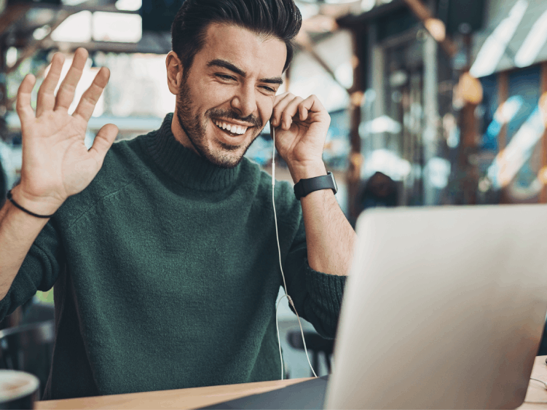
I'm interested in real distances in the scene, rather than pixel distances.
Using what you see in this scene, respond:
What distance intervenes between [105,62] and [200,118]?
10.5 metres

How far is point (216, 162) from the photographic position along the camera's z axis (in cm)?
128

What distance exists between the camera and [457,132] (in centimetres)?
648

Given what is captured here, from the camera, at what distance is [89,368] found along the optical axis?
1200 millimetres

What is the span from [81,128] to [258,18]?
0.50 meters

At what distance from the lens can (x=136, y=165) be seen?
128cm

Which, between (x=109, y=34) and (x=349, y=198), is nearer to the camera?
(x=349, y=198)

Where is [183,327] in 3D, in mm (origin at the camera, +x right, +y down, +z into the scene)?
(-203, 275, 1211)

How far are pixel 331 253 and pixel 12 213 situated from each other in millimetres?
648

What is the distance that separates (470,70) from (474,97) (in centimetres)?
54

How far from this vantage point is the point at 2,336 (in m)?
1.53

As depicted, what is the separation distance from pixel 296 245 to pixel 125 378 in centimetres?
52

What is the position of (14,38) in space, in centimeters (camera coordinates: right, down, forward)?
(-436, -280, 915)

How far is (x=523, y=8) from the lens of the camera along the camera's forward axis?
5.64 metres

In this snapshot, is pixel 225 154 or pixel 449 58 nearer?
pixel 225 154

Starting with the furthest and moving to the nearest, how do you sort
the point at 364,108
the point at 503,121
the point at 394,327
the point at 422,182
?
1. the point at 364,108
2. the point at 422,182
3. the point at 503,121
4. the point at 394,327

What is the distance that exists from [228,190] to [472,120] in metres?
5.08

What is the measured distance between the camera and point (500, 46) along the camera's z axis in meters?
5.85

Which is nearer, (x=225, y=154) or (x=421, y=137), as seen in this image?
(x=225, y=154)

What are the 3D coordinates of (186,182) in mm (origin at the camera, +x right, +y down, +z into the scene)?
(-210, -54, 1293)

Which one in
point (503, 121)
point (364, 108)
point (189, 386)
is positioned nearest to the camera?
point (189, 386)

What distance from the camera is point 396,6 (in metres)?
7.56

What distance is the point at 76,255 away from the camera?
1.15 m
